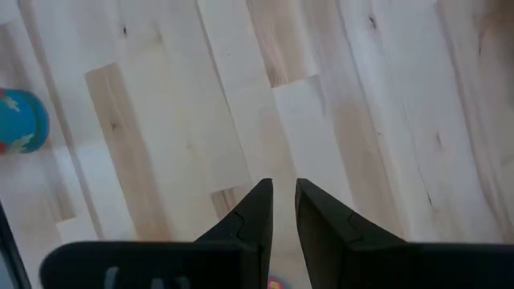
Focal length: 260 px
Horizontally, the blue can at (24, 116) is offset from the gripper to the left.
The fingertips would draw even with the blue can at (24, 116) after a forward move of 0.14 m.
